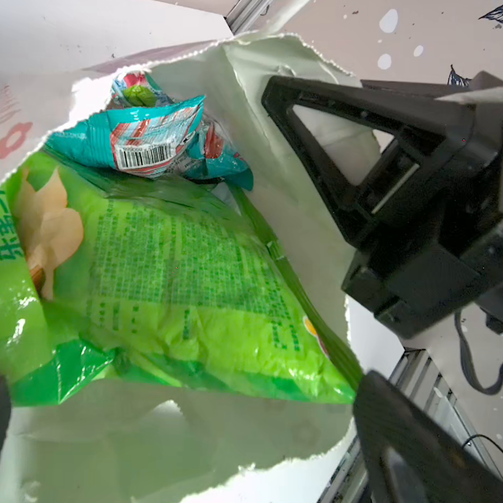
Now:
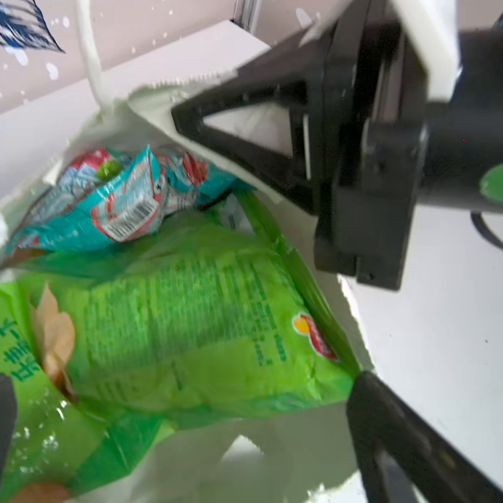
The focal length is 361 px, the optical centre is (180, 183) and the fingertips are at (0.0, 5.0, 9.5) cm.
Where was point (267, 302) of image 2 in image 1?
[280, 293]
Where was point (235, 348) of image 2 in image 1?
[254, 321]
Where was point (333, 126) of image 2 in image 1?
[435, 186]
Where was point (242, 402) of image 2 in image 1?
[240, 373]
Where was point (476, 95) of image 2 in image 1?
out of view
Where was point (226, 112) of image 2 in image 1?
[324, 113]
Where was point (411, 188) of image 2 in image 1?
out of view
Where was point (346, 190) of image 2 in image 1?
[444, 251]
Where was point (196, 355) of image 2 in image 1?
[214, 312]
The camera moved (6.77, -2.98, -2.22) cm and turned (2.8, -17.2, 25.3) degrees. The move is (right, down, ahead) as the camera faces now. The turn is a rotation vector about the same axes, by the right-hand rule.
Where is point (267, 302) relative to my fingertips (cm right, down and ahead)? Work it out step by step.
Same point in image 1: (280, 293)
Lens distortion: small
Corrected for the turn = (280, 293) rotated by (-2.8, 17.2, -25.3) degrees = (463, 242)
Parallax in x = 463 - 267 = 196 px
Pixels from centre = 463 - 180 = 283 px
Depth = (focal length * move right - pixels from centre * move ahead) / parallax = (361 * 6.77 - 283 * (-2.22)) / 196 = (2443.97 - (-628.26)) / 196 = 3072.23 / 196 = 15.7 cm
Right of the camera ≈ 3.8 cm
Down from the camera ≈ 4.8 cm
From the fingertips = (right, down, depth) - fingertips = (3.8, 4.8, 15.7) - (0.0, 5.0, 9.5) = (3.8, -0.2, 6.2) cm
Between the fingers? no
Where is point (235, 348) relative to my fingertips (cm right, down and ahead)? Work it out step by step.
Same point in image 1: (254, 321)
Lens distortion: small
Corrected for the turn = (254, 321) rotated by (-2.8, 17.2, -25.3) degrees = (446, 284)
Parallax in x = 446 - 235 = 211 px
Pixels from centre = 446 - 180 = 266 px
Depth = (focal length * move right - pixels from centre * move ahead) / parallax = (361 * 6.77 - 266 * (-2.22)) / 211 = (2443.97 - (-590.52)) / 211 = 3034.49 / 211 = 14.4 cm
Right of the camera ≈ 2.2 cm
Down from the camera ≈ 6.1 cm
From the fingertips = (right, down, depth) - fingertips = (2.2, 6.1, 14.4) - (0.0, 5.0, 9.5) = (2.2, 1.1, 4.9) cm
Between the fingers? no
